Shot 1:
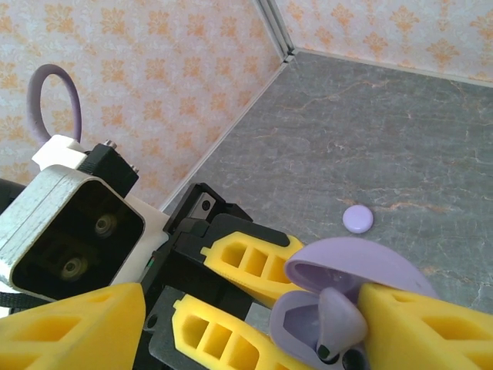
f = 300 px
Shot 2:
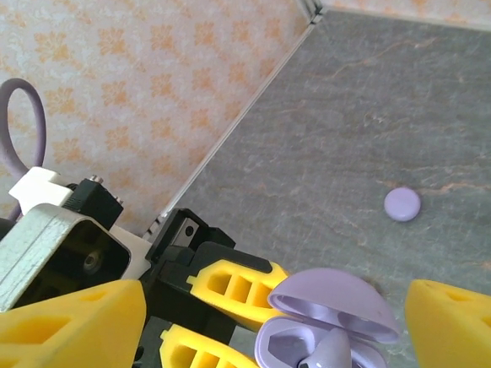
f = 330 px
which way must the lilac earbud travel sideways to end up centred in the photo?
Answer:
left
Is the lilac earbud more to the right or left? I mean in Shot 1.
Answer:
right
